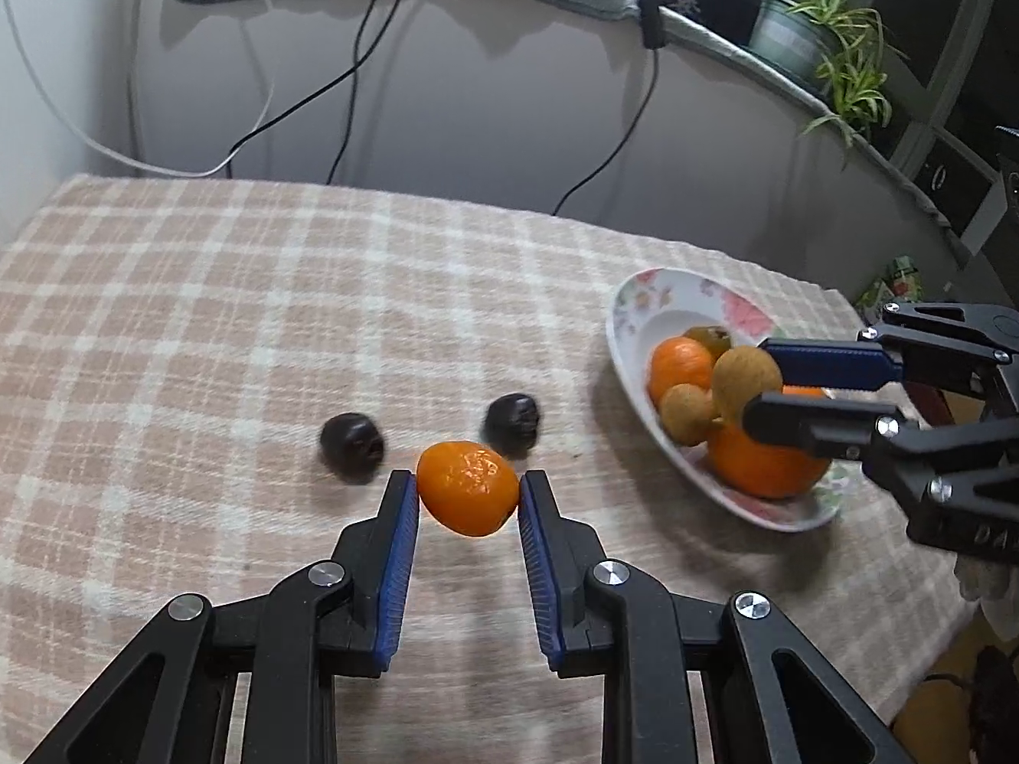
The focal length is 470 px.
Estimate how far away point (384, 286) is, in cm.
24.6
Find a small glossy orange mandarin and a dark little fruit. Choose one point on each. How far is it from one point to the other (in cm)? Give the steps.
Small glossy orange mandarin: pixel (467, 484), depth ≈ 11.3 cm
Dark little fruit: pixel (352, 443), depth ≈ 16.3 cm
Difference across the image ≈ 4.1 cm
Depth difference = 16.3 − 11.3 = 5.0 cm
Distance = √(difference across the image² + depth difference²) = √(4.1² + 5.0²) = 6.5 cm
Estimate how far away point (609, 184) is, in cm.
50.0
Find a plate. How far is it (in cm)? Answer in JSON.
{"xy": [654, 305], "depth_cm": 26.1}
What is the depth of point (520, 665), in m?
0.14
